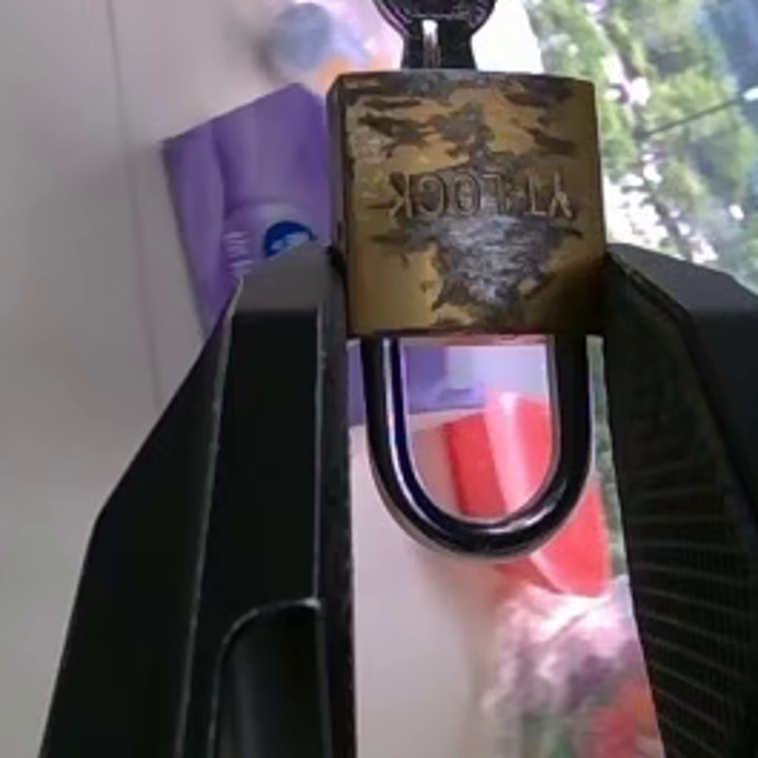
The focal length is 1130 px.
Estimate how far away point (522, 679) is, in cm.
39.1
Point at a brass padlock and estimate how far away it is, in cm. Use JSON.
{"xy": [467, 173], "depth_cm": 10.0}
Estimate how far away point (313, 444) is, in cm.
6.9
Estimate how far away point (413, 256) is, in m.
0.10
